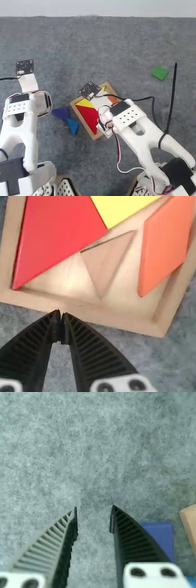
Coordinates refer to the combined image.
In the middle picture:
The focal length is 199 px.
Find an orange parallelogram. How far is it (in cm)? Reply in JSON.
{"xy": [166, 237], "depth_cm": 12.7}
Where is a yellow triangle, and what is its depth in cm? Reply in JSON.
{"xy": [130, 197], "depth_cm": 11.9}
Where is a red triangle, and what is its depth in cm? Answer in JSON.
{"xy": [58, 228], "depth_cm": 12.3}
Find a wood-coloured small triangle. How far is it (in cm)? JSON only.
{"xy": [105, 264], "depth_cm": 13.5}
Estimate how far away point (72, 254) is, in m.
0.129
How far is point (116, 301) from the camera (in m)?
0.143
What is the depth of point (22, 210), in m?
0.120
